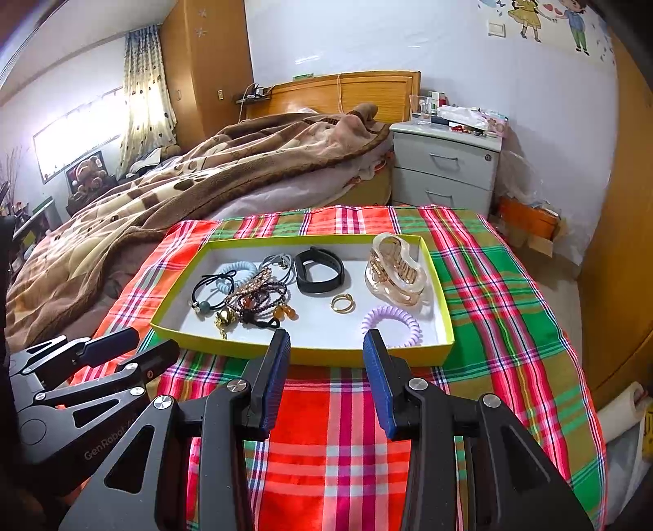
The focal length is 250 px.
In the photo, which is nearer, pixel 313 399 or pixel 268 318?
pixel 313 399

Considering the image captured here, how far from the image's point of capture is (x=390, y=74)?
94.2cm

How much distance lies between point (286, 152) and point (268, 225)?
1.318 ft

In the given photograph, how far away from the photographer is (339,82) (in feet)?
3.75

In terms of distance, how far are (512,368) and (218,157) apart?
3.857ft

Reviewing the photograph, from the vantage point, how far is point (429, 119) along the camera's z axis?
2.380 ft

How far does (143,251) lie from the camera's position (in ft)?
1.49

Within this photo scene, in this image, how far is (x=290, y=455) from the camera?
0.14 metres

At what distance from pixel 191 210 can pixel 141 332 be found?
38.1 cm

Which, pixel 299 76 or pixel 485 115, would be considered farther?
pixel 299 76

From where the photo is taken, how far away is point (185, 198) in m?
0.53

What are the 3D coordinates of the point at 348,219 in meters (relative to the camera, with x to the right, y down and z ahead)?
(0.036, -0.082, 0.371)

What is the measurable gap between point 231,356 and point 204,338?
31 mm

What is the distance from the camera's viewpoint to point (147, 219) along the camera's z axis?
0.51 m

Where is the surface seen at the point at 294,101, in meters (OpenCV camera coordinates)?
(-0.203, -1.175, 1.411)

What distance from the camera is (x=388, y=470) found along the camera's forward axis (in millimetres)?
129

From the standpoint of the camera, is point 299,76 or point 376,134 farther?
point 299,76
